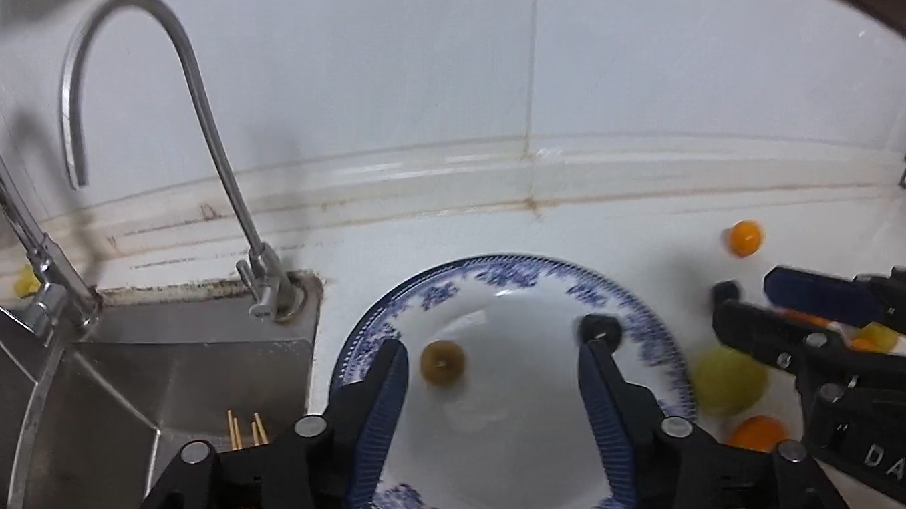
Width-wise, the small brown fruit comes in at 0.027 m.
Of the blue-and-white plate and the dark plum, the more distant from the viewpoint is the dark plum.
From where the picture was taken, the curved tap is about 0.213 m away.
